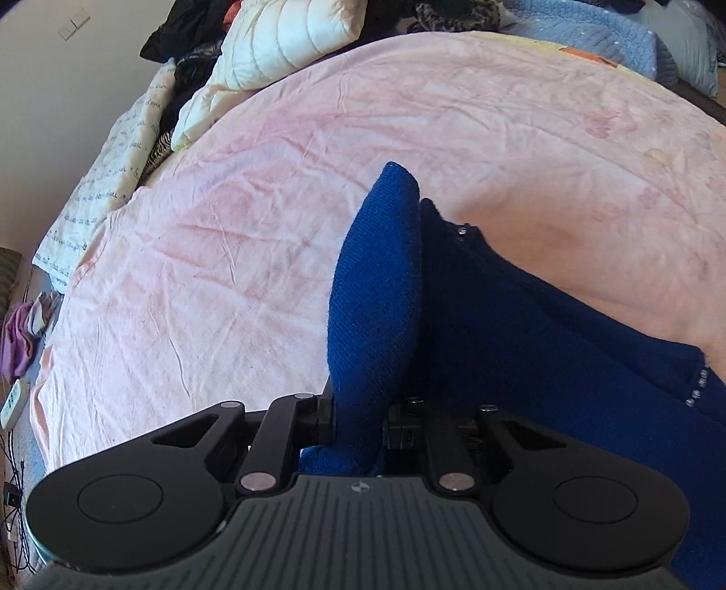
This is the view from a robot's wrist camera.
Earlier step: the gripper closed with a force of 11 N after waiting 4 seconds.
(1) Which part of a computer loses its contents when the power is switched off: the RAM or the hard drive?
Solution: The RAM
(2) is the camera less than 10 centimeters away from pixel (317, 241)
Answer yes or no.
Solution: no
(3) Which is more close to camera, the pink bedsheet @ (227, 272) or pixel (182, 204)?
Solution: the pink bedsheet @ (227, 272)
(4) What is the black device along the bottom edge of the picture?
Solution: It is a robot gripper.
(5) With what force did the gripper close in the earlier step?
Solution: 11 N
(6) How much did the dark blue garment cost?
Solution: Can't tell from the photo
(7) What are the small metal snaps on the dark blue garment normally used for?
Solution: Fastening the garment closed
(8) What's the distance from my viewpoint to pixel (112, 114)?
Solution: about 124.3 centimeters
